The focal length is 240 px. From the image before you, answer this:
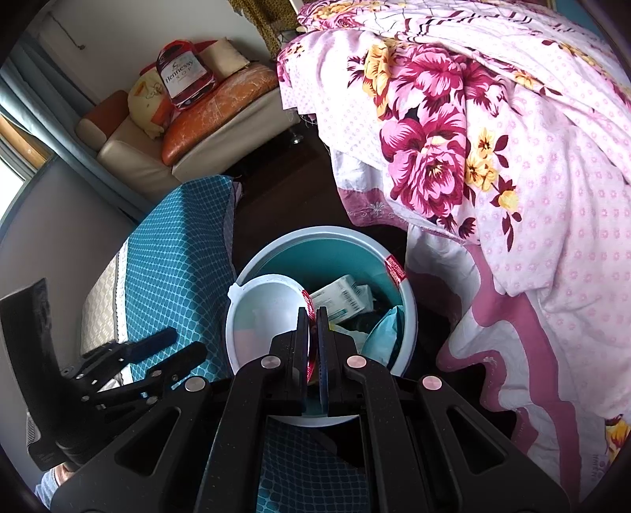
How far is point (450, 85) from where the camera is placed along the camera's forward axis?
0.505 ft

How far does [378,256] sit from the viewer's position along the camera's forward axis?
26.4 cm

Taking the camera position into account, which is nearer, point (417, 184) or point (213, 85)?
point (417, 184)

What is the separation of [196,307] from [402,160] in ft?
0.949

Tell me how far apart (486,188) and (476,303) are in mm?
130

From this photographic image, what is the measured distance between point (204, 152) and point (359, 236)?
968 millimetres

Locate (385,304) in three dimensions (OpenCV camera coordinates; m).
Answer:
(0.115, 0.077, 0.360)

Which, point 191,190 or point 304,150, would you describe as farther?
point 304,150

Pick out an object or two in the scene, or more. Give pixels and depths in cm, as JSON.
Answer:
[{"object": "white cup", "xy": [264, 316], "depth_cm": 13.0}]

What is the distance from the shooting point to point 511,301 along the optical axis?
17.6 cm

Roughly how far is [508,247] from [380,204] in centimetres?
36.2

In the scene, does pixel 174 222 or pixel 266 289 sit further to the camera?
pixel 174 222

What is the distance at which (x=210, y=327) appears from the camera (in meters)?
0.257

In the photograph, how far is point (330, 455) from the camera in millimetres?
242

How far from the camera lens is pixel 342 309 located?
33.9 cm

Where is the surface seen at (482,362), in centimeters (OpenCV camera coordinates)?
(31.5, 19.9, 33.2)

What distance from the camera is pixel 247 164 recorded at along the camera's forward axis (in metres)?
1.255

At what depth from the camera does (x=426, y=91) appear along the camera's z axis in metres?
0.176
